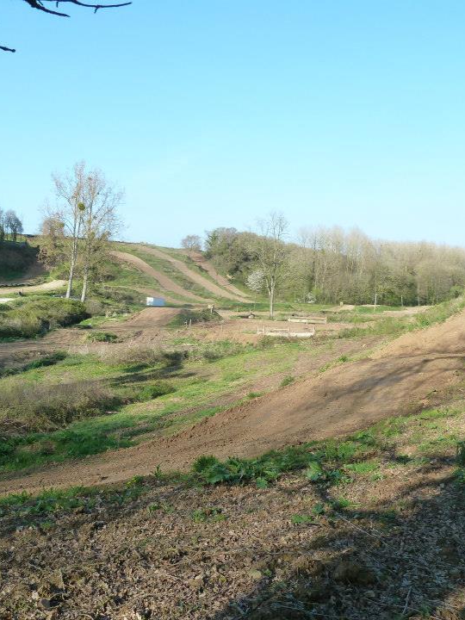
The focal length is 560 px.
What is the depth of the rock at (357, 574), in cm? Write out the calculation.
Opposite edges: (332, 572), (376, 576)
Actual span ≈ 32.7 cm
Span in the image = √((376 - 332)² + (576 - 572)²) = 44 px
Distance from the camera = focal length · actual span / span in the image = 560 · 32.7 / 44 = 416.2 cm
